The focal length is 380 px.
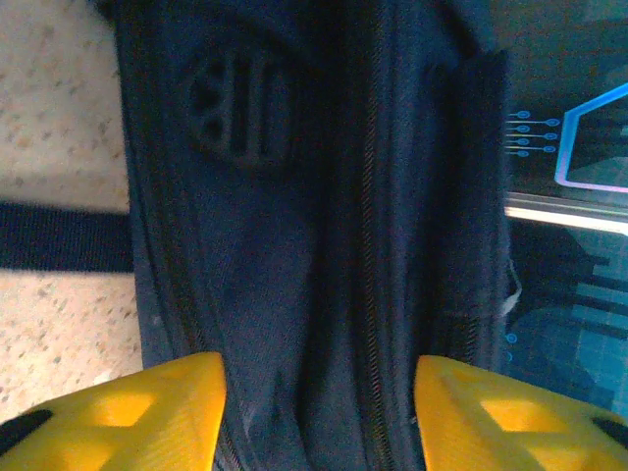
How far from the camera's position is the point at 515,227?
2.682 feet

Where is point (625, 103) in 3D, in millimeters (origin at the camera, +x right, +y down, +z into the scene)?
(406, -171, 493)

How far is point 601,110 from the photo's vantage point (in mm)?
517

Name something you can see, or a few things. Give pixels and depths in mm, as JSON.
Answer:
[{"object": "black strap", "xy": [59, 235], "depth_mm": 146}]

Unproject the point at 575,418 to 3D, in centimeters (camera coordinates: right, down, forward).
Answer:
(4.3, 3.0, 6.2)

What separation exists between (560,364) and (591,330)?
84 millimetres

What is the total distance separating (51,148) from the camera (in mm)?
138

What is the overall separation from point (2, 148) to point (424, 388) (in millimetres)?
149

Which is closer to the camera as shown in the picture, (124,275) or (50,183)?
(50,183)

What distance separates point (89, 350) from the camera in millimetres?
165

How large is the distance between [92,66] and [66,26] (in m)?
0.01

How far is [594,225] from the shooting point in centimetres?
73.2

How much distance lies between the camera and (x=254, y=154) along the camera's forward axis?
15.4cm

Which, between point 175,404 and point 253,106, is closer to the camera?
point 175,404

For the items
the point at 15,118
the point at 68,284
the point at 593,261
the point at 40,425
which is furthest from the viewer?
the point at 593,261

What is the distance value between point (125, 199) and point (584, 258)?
83.9 centimetres

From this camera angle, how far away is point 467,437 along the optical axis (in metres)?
0.06

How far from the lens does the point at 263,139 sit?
15.5 cm
